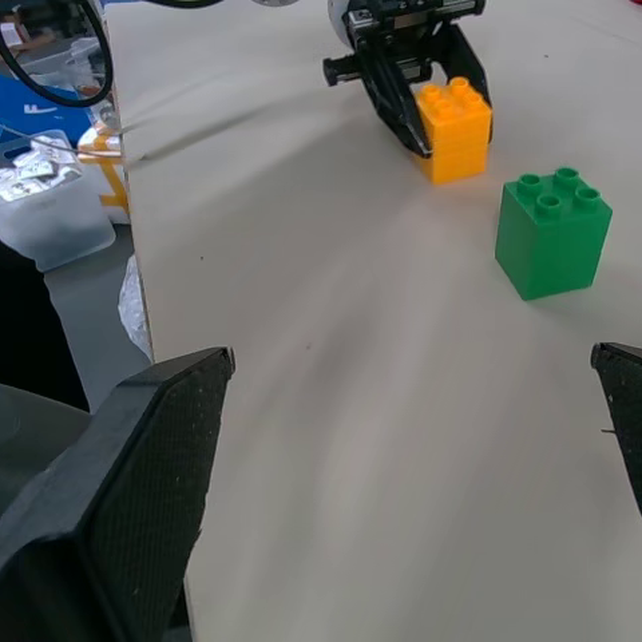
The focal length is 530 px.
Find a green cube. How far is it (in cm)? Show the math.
Pixel: (554, 220)
Edge pixels: (546, 294), (561, 168)
Size in pixels = sqrt((561 - 546)^2 + (294 - 168)^2) = 127 px
Real size: about 5.0 cm
Depth = focal length * real size / size in pixels = 530 * 5.0 / 127 = 20.9 cm
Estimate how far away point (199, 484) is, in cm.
8.4
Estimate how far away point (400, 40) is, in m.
0.290
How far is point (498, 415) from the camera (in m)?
0.177
